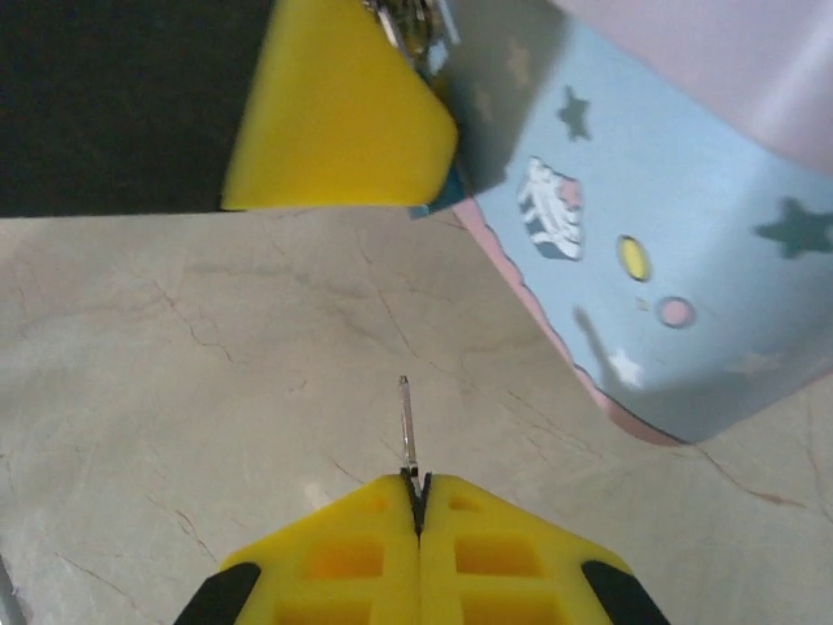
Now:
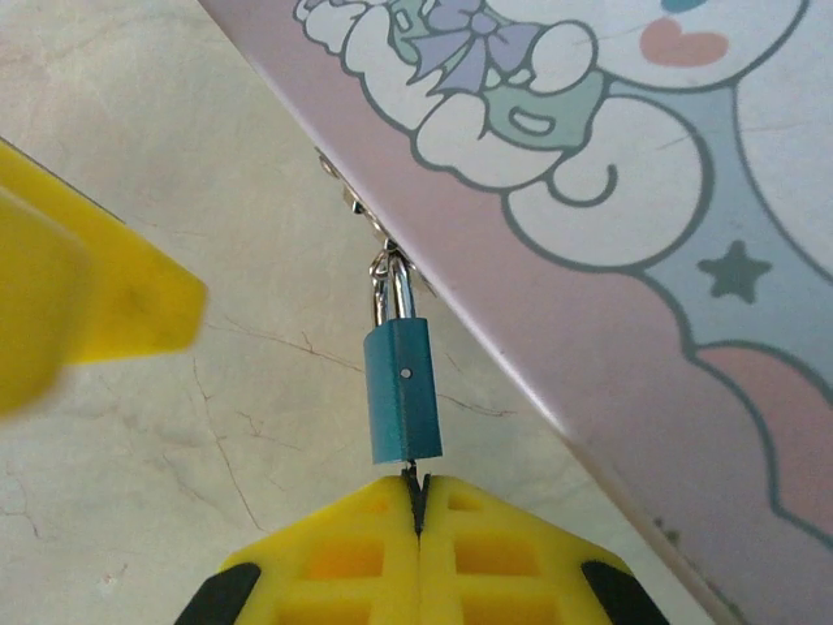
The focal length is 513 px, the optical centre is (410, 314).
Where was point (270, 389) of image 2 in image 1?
[424, 256]
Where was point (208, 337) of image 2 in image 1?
[369, 216]
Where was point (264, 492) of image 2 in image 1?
[420, 331]
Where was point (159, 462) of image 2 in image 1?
[330, 309]
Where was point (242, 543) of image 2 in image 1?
[402, 366]
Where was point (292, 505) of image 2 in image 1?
[443, 340]
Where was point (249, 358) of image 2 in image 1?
[405, 232]
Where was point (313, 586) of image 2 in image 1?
on the gripper
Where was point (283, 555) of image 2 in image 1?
on the gripper
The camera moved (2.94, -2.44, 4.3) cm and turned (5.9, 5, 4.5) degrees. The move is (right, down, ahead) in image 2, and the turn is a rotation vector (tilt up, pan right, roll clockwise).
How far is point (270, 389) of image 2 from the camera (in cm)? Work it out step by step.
In image 1: (424, 256)
Lens distortion: small
With the camera's turn undone = (424, 256) rotated by (-5.9, -5, -4.5) degrees = (377, 310)
Disparity in x = 377 - 270 = 107 px
Pixels from centre = 377 - 410 = -33 px
Depth = (focal length × move right - pixels from centre × move ahead) / disparity = (513 × 2.94 - (-33) × 4.3) / 107 = (1508.22 - (-141.9)) / 107 = 1650.12 / 107 = 15.4 cm
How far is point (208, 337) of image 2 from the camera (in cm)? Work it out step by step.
In image 1: (369, 216)
Lens distortion: small
With the camera's turn undone = (369, 216) rotated by (-5.9, -5, -4.5) degrees = (319, 274)
Disparity in x = 319 - 208 = 111 px
Pixels from centre = 319 - 410 = -91 px
Depth = (focal length × move right - pixels from centre × move ahead) / disparity = (513 × 2.94 - (-91) × 4.3) / 111 = (1508.22 - (-391.3)) / 111 = 1899.52 / 111 = 17.1 cm
